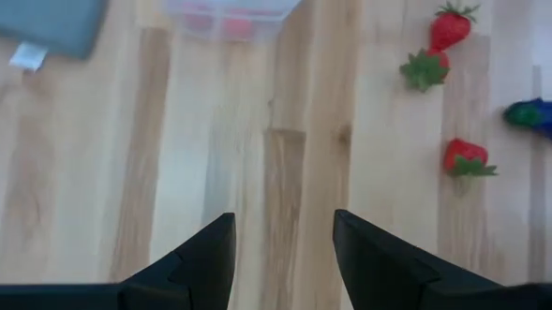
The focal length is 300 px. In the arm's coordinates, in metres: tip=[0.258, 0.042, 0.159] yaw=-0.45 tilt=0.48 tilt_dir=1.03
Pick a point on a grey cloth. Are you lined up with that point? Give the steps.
Grey cloth: pixel (55, 23)
Going straight down, the gripper lands at: (258, 217)
Gap right in the picture ≈ -0.178 m
Gap up in the picture ≈ 0.167 m
Picture right, in the arm's axes = (cos(yaw), sin(yaw)) = (cos(-0.45), sin(-0.45)) = (0.900, -0.435)
Picture up, in the arm's axes = (-sin(yaw), cos(yaw)) = (0.435, 0.900)
Move = gap right * picture right + gap up * picture up = -0.178 * (0.900, -0.435) + 0.167 * (0.435, 0.900) = (-0.088, 0.228) m
Target = tip + move = (0.258, 0.042) + (-0.088, 0.228) = (0.170, 0.270) m
Distance to move = sqrt((-0.088)^2 + 0.228^2) = 0.244 m
Lined up (within 0.02 m)? 0.244 >= 0.02, so no
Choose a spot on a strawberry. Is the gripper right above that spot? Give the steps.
Strawberry: pixel (451, 26)
Going straight down, the gripper lands at: (258, 217)
Gap right in the picture ≈ 0.171 m
Gap up in the picture ≈ 0.169 m
Picture right, in the arm's axes = (cos(yaw), sin(yaw)) = (cos(-0.45), sin(-0.45)) = (0.900, -0.435)
Picture up, in the arm's axes = (-sin(yaw), cos(yaw)) = (0.435, 0.900)
Move = gap right * picture right + gap up * picture up = 0.171 * (0.900, -0.435) + 0.169 * (0.435, 0.900) = (0.227, 0.078) m
Target = tip + move = (0.258, 0.042) + (0.227, 0.078) = (0.485, 0.120) m
Distance to move = sqrt(0.227^2 + 0.078^2) = 0.240 m
Lined up (within 0.02 m)? 0.240 >= 0.02, so no
